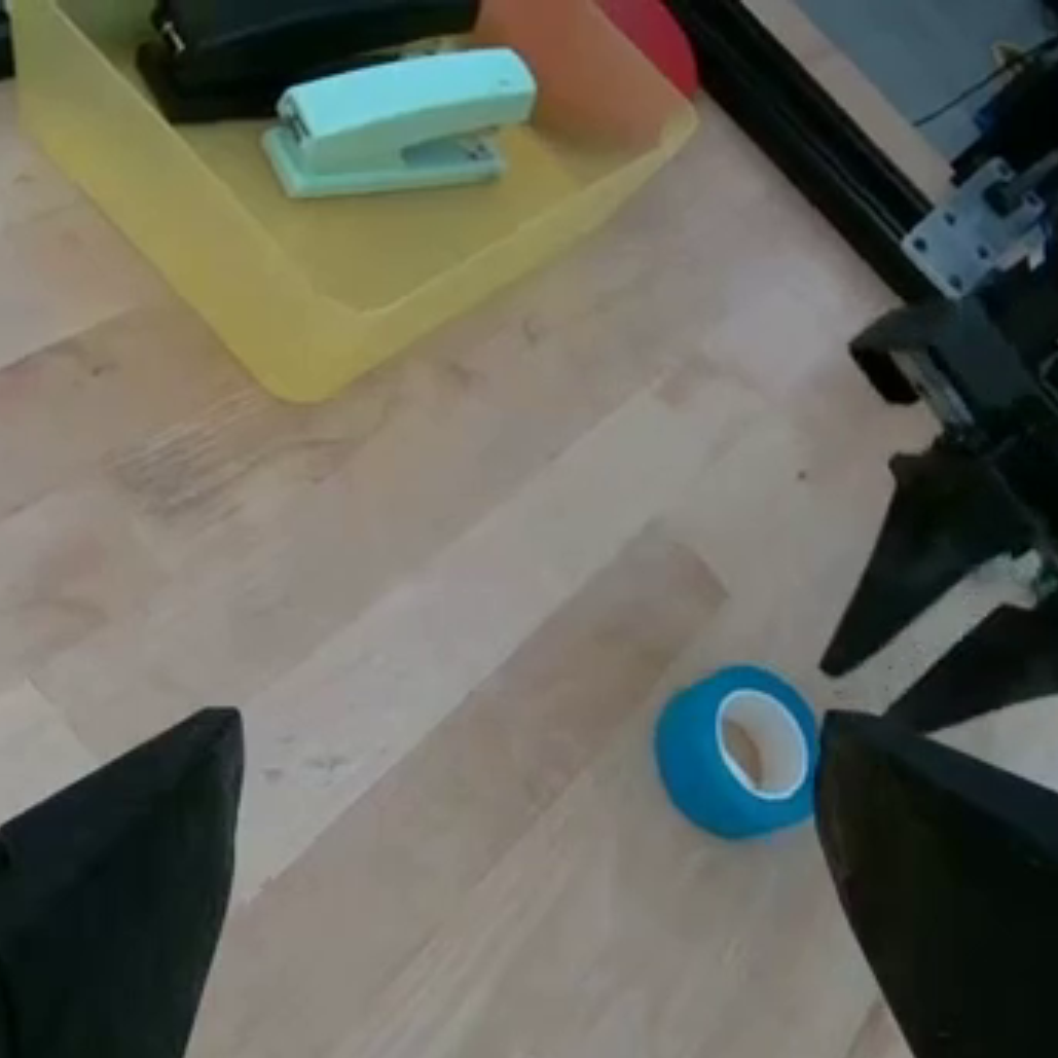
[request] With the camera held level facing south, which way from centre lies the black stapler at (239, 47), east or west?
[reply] east
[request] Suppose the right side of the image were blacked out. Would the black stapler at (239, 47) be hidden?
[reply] no
